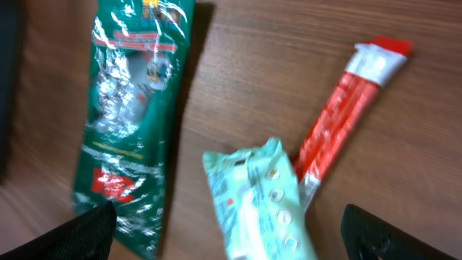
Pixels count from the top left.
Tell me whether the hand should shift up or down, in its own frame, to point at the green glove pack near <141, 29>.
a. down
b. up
b. up
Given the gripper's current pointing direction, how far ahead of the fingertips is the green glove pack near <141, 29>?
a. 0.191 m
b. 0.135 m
a. 0.191 m
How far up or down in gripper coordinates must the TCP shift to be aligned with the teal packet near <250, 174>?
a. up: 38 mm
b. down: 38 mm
b. down: 38 mm
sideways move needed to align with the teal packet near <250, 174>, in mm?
right: 17 mm
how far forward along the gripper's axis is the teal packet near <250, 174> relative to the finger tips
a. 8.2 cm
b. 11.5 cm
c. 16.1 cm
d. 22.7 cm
a. 8.2 cm
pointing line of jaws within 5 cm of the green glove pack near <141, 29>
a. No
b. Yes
a. No
